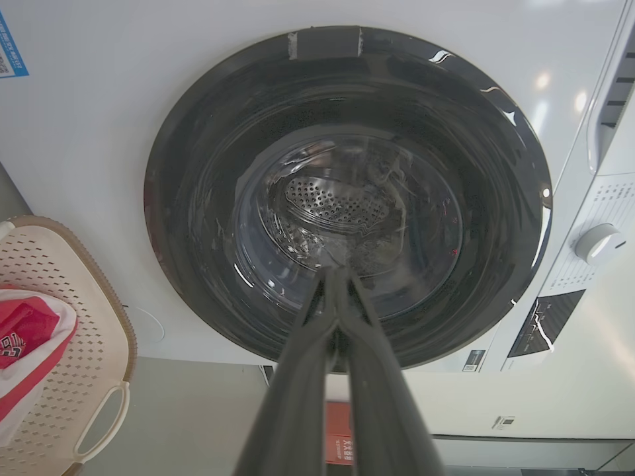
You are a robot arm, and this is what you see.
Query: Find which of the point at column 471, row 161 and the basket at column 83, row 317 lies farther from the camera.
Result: basket at column 83, row 317
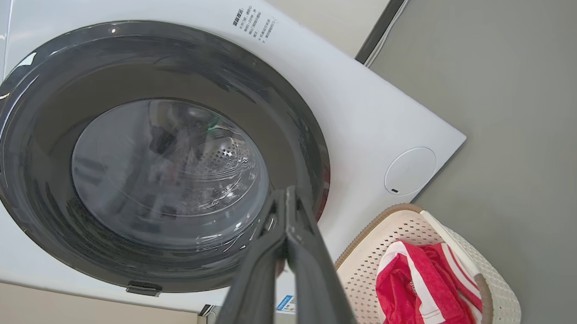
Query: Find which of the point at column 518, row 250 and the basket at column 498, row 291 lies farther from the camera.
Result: point at column 518, row 250
